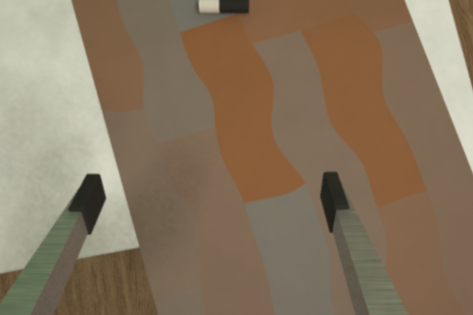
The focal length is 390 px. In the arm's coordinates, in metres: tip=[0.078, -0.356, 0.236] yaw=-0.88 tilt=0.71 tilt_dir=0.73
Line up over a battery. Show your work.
Battery: at (224, 5)
Spot straight below the gripper: (237, 191)
Gap right in the image ~ -0.012 m
Gap up in the image ~ 0.182 m
Image right, in the arm's axes = (cos(yaw), sin(yaw)) = (cos(-0.88), sin(-0.88)) = (0.637, -0.771)
Image up, in the arm's axes = (-sin(yaw), cos(yaw)) = (0.771, 0.637)
Move = gap right * image right + gap up * image up = -0.012 * (0.637, -0.771) + 0.182 * (0.771, 0.637) = (0.133, 0.125) m
Target = tip + move = (0.078, -0.356) + (0.133, 0.125) = (0.211, -0.231) m
Distance to move = sqrt(0.133**2 + 0.125**2) = 0.183 m
Lined up to begin with (within 0.02 m)? 0.183 >= 0.02, so no
